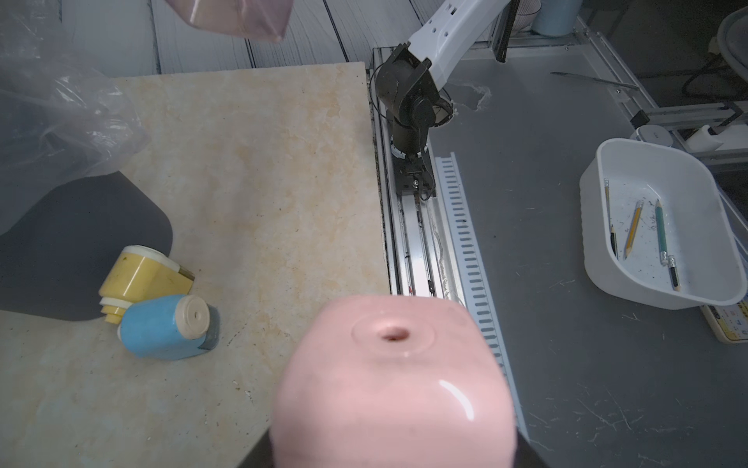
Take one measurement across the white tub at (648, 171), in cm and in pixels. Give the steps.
Actual size: about 24.3 cm
Edges: (656, 144), (669, 308)
Apparent size = sqrt((669 - 656)^2 + (308 - 144)^2) = 165 px
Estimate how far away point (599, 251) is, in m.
0.358
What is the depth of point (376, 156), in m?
0.490
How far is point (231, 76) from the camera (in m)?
0.584
